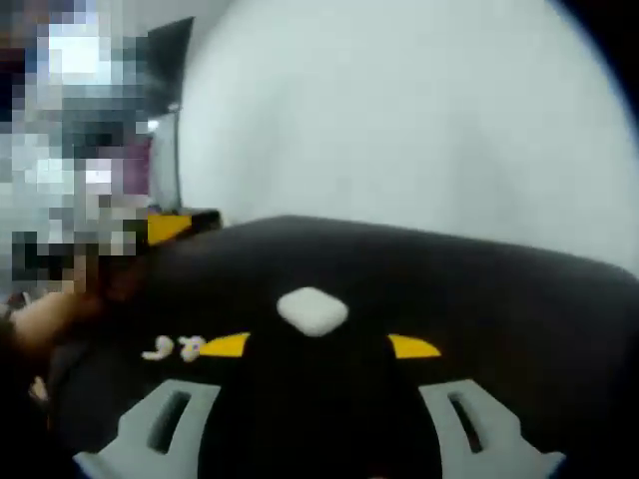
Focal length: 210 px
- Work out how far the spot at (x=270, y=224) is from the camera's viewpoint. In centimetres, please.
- Depth: 62.9 centimetres.
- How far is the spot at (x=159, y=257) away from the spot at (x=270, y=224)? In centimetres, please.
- About 34.3 centimetres, straight-line.
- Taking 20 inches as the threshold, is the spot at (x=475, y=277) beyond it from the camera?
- nope
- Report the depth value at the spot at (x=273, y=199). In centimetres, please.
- It's about 82.6 centimetres away.
